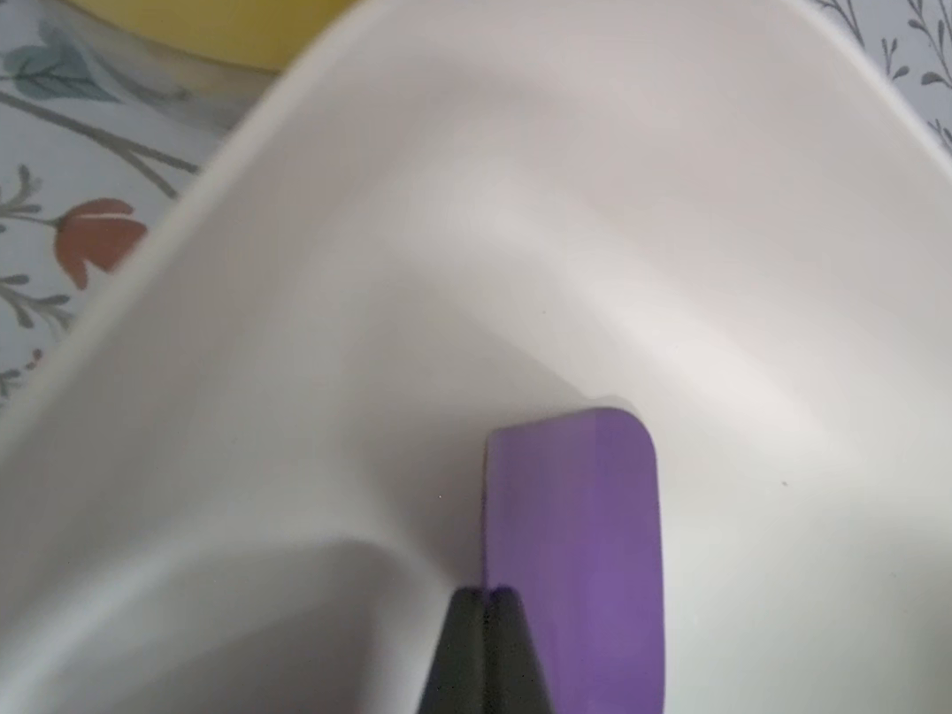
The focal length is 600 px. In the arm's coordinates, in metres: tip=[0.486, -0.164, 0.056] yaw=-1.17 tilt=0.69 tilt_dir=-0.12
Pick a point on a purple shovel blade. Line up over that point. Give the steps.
Purple shovel blade: pixel (615, 674)
Going straight down, the gripper lands at: (422, 554)
Error right in the image ~ 0.022 m
Error up in the image ~ -0.009 m
Image right, in the arm's axes = (cos(yaw), sin(yaw)) = (cos(-1.17), sin(-1.17)) = (0.390, -0.921)
Image up, in the arm's axes = (-sin(yaw), cos(yaw)) = (0.921, 0.390)
Move = error right * image right + error up * image up = 0.022 * (0.390, -0.921) + (-0.009) * (0.921, 0.390) = (0.000, -0.024) m
Target = tip + move = (0.486, -0.164) + (0.000, -0.024) = (0.486, -0.188) m
Length of the move = sqrt(0.000**2 + (-0.024)**2) = 0.024 m
Lined up before moving (within 0.02 m)? 0.024 >= 0.02, so no
